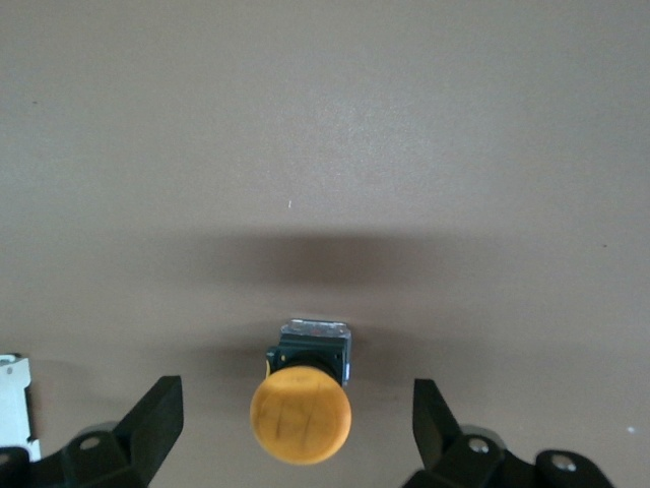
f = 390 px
The physical width of the yellow cap comes out to 0.037 m.
Measured from the camera, the yellow cap is 0.142 m away.
